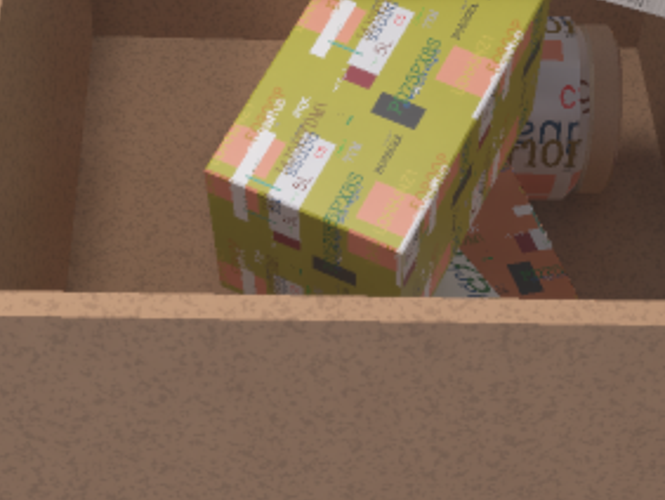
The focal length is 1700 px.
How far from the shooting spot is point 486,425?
19.44 inches

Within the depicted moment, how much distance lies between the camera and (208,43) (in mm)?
883

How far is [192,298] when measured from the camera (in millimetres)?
463

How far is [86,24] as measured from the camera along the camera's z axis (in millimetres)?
843

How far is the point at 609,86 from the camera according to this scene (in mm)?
759

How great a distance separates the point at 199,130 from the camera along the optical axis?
2.742ft

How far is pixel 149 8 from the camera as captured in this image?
0.871 metres
